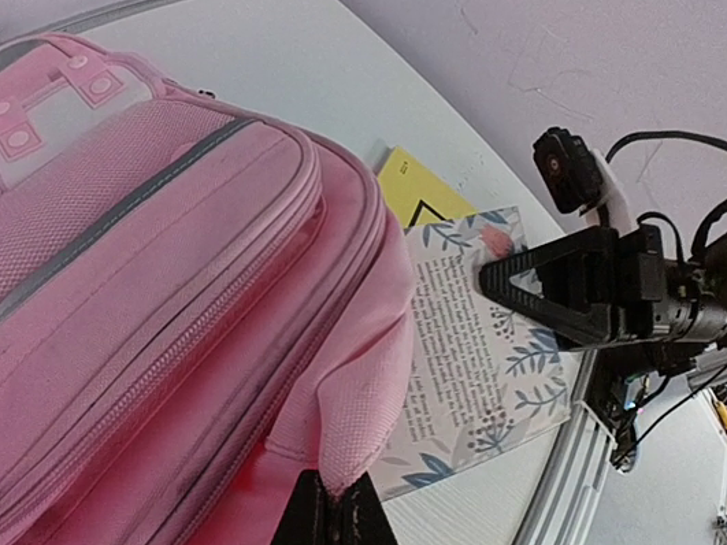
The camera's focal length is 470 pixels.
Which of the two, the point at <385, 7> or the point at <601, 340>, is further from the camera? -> the point at <385, 7>
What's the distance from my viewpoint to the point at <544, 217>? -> roughly 671 mm
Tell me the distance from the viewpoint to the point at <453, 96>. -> roughly 693 mm
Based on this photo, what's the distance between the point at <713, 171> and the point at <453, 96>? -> roughly 422 mm
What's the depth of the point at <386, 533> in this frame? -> roughly 70 mm
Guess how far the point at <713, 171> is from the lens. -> roughly 535 mm
